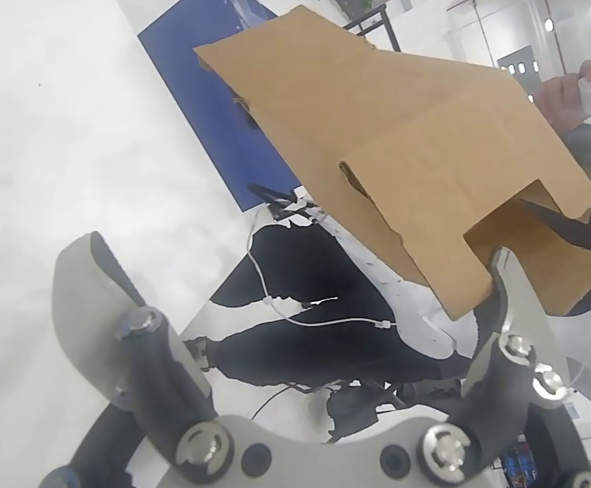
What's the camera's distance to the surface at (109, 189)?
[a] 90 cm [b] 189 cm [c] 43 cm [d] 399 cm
c
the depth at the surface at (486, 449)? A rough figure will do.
6 cm.
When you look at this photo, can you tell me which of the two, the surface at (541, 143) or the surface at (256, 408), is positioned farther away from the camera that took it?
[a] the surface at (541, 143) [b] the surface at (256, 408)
b
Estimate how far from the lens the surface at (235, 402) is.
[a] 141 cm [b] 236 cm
a
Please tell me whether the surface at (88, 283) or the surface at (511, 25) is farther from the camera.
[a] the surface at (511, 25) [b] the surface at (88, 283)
a
